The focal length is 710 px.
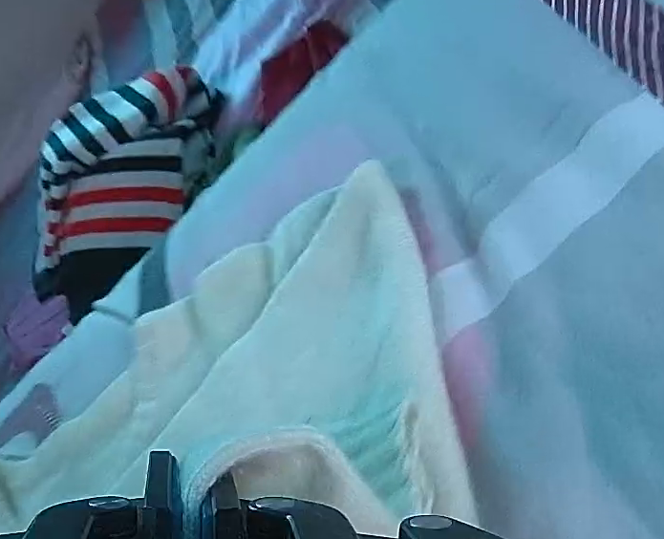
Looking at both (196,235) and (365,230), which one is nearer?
(365,230)

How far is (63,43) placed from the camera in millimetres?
1641

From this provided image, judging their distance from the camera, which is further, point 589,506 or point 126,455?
point 126,455

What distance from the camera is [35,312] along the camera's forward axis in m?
0.988

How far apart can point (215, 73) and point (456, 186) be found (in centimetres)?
74.0

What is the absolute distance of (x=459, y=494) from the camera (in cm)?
17.3

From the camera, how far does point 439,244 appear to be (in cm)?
21.9

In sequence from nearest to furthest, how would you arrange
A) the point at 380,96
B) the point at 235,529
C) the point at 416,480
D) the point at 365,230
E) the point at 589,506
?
the point at 235,529 < the point at 589,506 < the point at 416,480 < the point at 365,230 < the point at 380,96

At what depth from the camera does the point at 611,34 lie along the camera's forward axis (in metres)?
0.203

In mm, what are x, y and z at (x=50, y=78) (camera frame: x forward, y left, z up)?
(1587, 667, 472)

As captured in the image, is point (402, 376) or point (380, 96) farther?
point (380, 96)

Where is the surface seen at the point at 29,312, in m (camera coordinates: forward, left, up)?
(1.016, 0.459, -0.064)

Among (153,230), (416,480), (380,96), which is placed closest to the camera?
(416,480)

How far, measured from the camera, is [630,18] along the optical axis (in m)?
0.201

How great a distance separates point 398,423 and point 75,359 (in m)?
0.233

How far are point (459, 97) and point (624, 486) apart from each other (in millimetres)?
143

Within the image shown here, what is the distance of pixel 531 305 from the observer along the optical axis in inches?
7.39

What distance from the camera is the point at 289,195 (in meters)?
0.287

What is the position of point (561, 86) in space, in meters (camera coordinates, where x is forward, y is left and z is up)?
(0.210, -0.073, 0.056)

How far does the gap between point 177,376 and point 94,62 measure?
1342 mm

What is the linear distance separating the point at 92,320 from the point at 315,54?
1.679ft

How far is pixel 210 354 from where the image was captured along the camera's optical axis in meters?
0.272

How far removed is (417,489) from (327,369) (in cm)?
5.6
